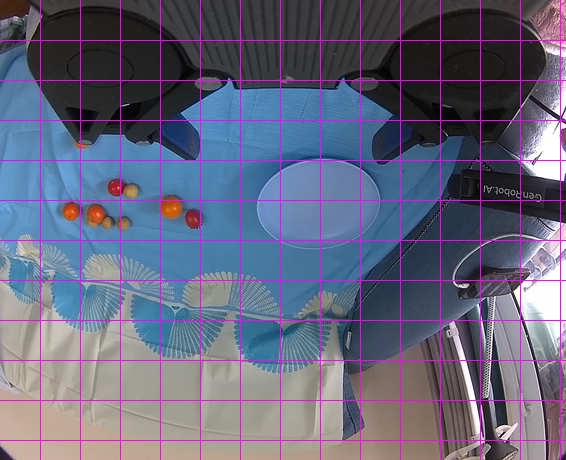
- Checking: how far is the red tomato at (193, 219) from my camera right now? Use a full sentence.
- Seen from the camera, the red tomato at (193, 219) lies at a depth of 0.428 meters.
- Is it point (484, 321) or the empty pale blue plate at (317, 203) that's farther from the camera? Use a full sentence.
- Of point (484, 321) and the empty pale blue plate at (317, 203), the one with the larger depth is point (484, 321).
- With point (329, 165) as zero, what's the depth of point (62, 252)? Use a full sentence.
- Taking point (329, 165) as the reference, point (62, 252) is farther away by 0.133 meters.
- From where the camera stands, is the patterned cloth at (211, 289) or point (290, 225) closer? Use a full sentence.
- Between the patterned cloth at (211, 289) and point (290, 225), the one more in the foreground is point (290, 225).
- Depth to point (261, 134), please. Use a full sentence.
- The camera is separated from point (261, 134) by 0.338 meters.
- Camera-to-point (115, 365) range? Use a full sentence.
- From where the picture was taken, point (115, 365) is about 0.524 meters away.
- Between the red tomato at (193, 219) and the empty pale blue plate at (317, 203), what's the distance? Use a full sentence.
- The empty pale blue plate at (317, 203) lies at a distance from the red tomato at (193, 219) of about 0.208 meters.
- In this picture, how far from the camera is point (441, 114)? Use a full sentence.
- Relative to the camera, point (441, 114) sits at a depth of 0.077 meters.
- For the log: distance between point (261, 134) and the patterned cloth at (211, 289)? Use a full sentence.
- The distance of point (261, 134) from the patterned cloth at (211, 289) is about 0.408 meters.
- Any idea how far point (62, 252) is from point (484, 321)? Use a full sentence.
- The estimated distance from point (484, 321) to point (62, 252) is 1.303 meters.
